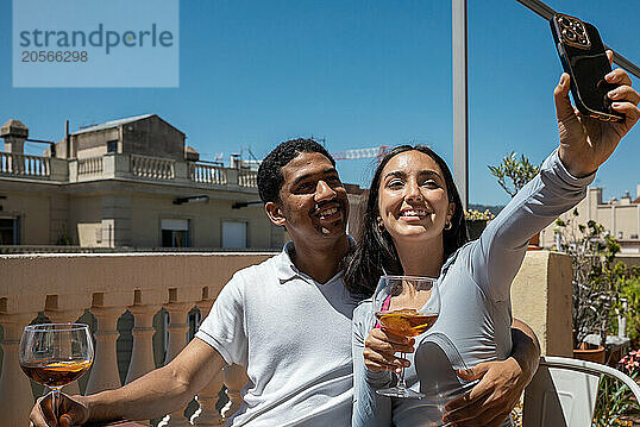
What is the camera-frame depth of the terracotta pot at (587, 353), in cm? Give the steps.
Edges: (572, 350), (605, 356)
Physical span across the line of sight ~ 19.7 cm
Apparent span = sqrt((605 - 572)**2 + (356 - 350)**2) = 34 px
Focal length ~ 620 px
Distance from the camera = focal length * physical span / apparent span = 620 * 19.7 / 34 = 359.2 cm
